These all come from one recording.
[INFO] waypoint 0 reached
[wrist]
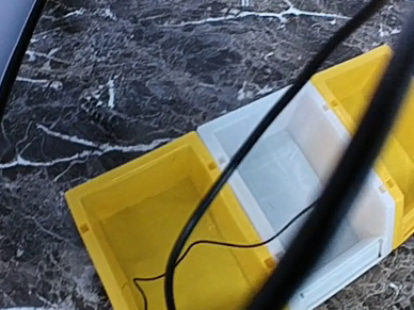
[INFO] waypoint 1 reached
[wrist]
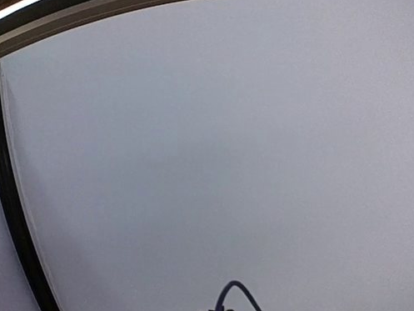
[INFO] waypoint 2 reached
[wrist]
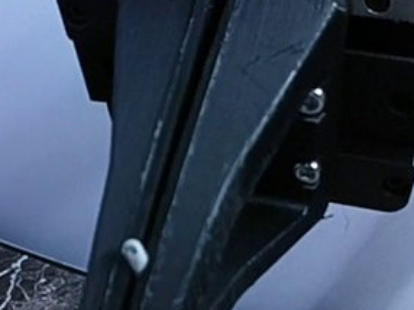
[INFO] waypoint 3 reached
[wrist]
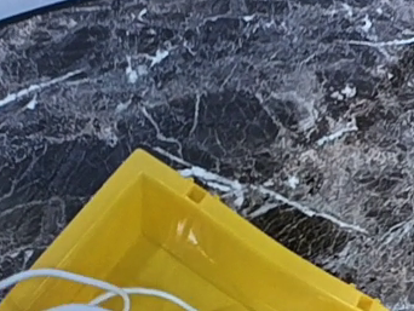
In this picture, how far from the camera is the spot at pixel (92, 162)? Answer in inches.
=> approx. 10.5 inches
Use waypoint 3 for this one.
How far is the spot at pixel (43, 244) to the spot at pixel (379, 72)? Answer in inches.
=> approx. 12.3 inches
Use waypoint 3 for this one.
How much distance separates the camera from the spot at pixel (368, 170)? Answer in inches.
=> approx. 11.6 inches
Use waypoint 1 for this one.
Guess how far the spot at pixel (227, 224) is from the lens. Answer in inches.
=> approx. 19.4 inches
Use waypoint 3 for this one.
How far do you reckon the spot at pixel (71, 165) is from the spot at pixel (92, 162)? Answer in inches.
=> approx. 0.6 inches
